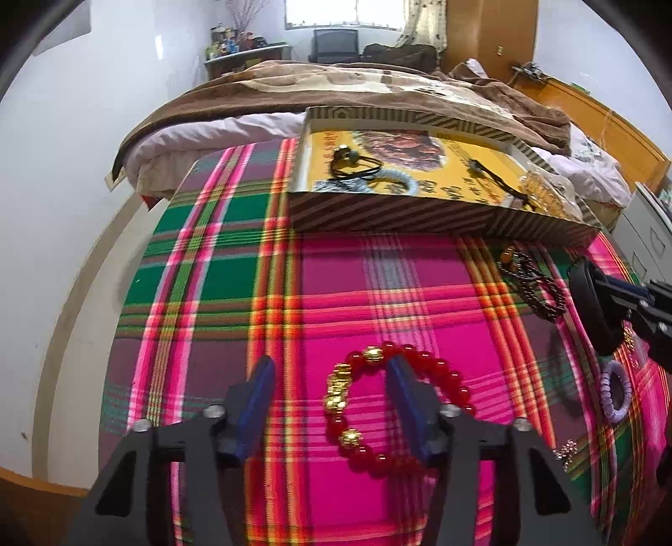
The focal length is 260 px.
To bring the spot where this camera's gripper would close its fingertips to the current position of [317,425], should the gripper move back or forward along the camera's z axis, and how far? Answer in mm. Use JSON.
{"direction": "back", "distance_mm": 20}

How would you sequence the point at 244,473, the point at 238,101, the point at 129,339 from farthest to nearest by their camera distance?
the point at 238,101 > the point at 129,339 > the point at 244,473

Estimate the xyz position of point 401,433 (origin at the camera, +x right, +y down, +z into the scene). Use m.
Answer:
(0.032, 0.066, 0.107)

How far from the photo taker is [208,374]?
0.404ft

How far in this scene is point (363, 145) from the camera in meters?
0.266

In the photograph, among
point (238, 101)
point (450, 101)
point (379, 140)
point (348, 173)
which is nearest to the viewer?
point (348, 173)

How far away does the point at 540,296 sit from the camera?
0.493ft

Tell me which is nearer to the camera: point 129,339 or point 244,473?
point 244,473

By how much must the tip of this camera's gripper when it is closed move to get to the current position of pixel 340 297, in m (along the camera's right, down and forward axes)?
(0.005, -0.032, 0.021)

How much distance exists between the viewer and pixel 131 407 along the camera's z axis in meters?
0.107

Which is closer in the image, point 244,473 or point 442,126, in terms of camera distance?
point 244,473

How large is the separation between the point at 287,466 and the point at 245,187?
0.751 ft

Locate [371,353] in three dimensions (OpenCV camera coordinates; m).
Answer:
(0.019, 0.029, 0.126)

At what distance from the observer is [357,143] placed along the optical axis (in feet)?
0.883

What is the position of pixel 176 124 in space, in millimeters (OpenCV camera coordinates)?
(-387, -417, 446)

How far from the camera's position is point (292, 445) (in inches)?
4.10

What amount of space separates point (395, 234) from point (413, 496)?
16.7 cm

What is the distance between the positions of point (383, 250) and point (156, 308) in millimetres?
162

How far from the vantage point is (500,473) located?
0.055 meters

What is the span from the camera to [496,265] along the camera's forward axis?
16.7cm

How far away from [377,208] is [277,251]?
0.241 feet

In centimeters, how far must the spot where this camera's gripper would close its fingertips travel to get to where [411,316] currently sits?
5.2

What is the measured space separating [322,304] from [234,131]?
1.762 ft

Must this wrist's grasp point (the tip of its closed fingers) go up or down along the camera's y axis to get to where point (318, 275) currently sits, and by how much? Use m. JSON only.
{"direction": "up", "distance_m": 0.046}

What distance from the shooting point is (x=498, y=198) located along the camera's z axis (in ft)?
0.702

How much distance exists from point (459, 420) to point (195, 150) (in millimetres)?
673

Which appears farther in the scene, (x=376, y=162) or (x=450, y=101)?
(x=450, y=101)
